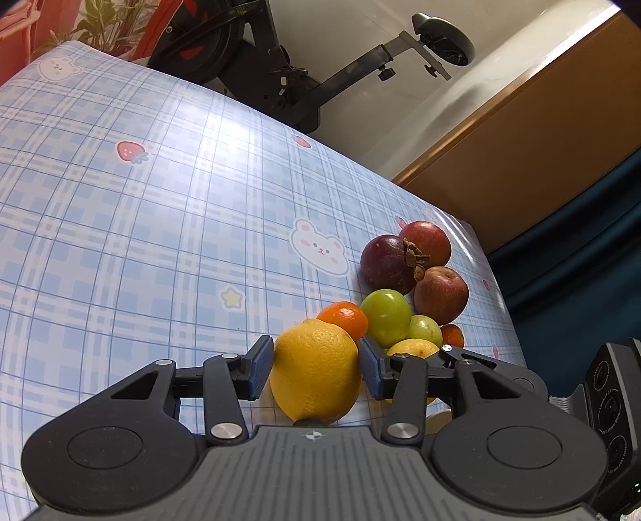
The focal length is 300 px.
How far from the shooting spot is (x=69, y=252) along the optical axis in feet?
0.450

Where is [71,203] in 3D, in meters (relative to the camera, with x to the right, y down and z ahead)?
(-0.162, -0.046, 0.148)

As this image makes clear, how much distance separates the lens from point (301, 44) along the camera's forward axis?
3.122 ft

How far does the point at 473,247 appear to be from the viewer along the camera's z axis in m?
0.603

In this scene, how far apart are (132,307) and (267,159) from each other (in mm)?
209

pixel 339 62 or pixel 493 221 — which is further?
pixel 339 62

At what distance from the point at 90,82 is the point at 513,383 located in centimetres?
38.4

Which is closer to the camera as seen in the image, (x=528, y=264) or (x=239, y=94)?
(x=528, y=264)

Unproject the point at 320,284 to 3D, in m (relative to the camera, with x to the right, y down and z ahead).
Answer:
(0.005, 0.011, 0.255)

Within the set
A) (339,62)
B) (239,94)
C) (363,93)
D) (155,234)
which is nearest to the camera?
(155,234)

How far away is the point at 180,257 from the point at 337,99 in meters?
1.188

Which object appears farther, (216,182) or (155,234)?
(216,182)

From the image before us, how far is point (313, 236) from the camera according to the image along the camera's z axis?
11.05 inches

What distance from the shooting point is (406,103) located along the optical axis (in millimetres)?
1050

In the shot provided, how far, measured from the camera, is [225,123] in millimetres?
286

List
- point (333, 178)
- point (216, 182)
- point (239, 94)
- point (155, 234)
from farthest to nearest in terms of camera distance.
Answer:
point (239, 94)
point (333, 178)
point (216, 182)
point (155, 234)

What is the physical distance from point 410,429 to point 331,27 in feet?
4.202

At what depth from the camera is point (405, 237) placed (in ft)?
1.124

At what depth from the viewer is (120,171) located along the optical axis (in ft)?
0.598

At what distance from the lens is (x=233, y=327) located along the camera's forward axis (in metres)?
0.188

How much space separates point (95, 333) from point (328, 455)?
0.475 ft

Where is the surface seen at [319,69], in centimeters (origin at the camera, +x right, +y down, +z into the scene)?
(2.0, -82.5, 102.3)

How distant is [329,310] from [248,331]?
0.194 feet
